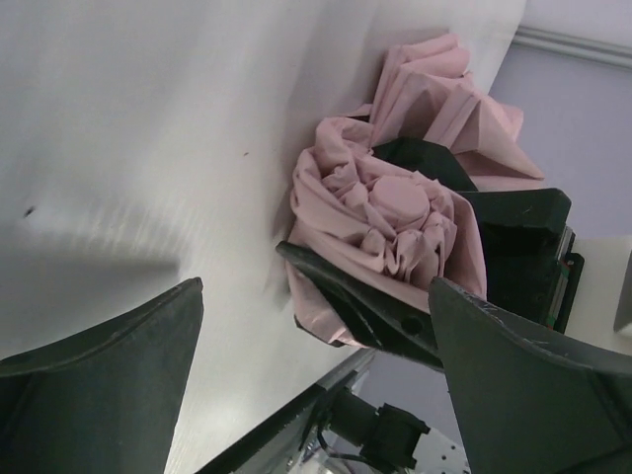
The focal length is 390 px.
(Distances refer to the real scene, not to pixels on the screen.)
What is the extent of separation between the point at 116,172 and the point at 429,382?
2.785 ft

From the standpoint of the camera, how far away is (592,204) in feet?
2.447

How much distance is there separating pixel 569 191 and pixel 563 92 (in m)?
0.203

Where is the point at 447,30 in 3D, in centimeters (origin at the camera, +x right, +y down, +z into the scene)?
(11.3, -17.7, 33.4)

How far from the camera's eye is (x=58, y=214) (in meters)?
0.097

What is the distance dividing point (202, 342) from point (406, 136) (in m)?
0.154

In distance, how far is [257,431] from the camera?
329 millimetres

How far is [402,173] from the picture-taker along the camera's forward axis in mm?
172

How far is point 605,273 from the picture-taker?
6.23 inches

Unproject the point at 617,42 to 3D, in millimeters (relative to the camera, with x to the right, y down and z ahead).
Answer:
(575, -364, 734)

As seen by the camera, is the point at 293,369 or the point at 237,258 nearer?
the point at 237,258

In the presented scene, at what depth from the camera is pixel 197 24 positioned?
111mm

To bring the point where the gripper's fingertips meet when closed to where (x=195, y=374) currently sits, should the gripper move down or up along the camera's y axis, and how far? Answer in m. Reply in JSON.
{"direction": "down", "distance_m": 0.052}

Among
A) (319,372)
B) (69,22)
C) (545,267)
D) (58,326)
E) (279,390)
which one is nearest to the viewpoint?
(69,22)

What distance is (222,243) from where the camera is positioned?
16.7cm

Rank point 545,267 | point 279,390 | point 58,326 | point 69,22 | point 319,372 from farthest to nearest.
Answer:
point 319,372
point 279,390
point 545,267
point 58,326
point 69,22

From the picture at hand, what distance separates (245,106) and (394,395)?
2.758 feet

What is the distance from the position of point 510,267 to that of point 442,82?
0.105 metres

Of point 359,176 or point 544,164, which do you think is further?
point 544,164

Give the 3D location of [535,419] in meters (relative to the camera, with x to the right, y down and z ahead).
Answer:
(0.043, 0.037, 0.074)

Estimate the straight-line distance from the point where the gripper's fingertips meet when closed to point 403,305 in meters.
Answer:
0.044

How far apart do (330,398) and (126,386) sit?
0.477 meters

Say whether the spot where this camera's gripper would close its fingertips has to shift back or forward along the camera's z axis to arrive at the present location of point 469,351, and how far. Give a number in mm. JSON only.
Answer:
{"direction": "back", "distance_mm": 42}

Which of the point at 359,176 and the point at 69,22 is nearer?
the point at 69,22

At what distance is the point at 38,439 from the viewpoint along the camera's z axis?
6.3cm

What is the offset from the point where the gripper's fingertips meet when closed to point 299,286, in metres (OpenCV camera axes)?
(-0.009, 0.012, 0.067)

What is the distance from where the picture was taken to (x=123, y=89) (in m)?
0.100
